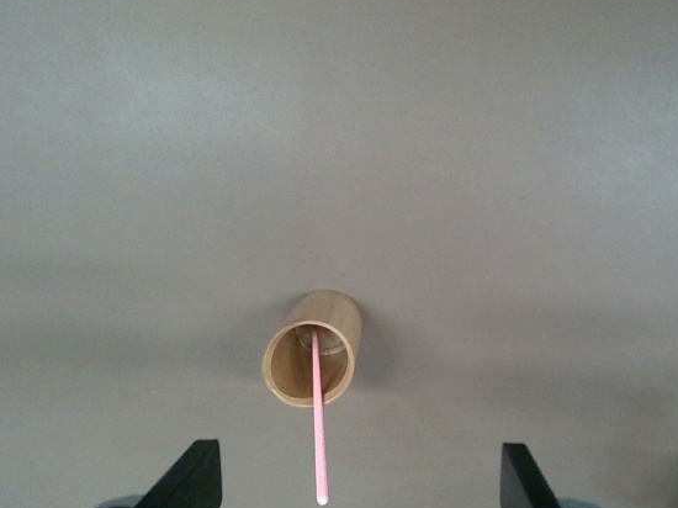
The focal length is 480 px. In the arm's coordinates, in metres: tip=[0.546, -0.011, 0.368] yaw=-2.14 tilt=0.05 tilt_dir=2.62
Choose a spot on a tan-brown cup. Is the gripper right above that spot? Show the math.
Tan-brown cup: pixel (329, 310)
Spot straight below the gripper: (383, 279)
Error right in the image ~ -0.050 m
Error up in the image ~ -0.018 m
Image right, in the arm's axes = (cos(yaw), sin(yaw)) = (cos(-2.14), sin(-2.14)) = (-0.539, -0.842)
Image up, in the arm's axes = (-sin(yaw), cos(yaw)) = (0.842, -0.539)
Move = error right * image right + error up * image up = -0.050 * (-0.539, -0.842) + (-0.018) * (0.842, -0.539) = (0.012, 0.052) m
Goal = tip + move = (0.546, -0.011) + (0.012, 0.052) = (0.558, 0.041) m
Distance to move = sqrt(0.012**2 + 0.052**2) = 0.053 m
Lined up (within 0.02 m)? 0.053 >= 0.02, so no
